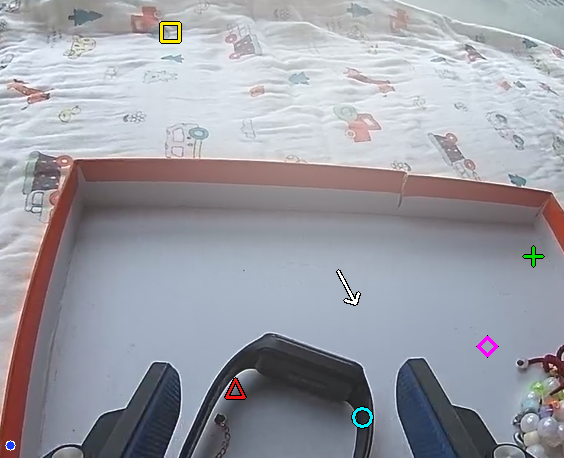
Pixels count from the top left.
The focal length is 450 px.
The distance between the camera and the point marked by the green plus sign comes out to 26.2 centimetres.
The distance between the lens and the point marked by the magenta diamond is 20.9 centimetres.
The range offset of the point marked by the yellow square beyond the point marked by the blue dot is 26.2 centimetres.
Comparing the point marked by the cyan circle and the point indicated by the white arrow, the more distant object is the point indicated by the white arrow.
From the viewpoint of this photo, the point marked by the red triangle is 17.7 centimetres away.
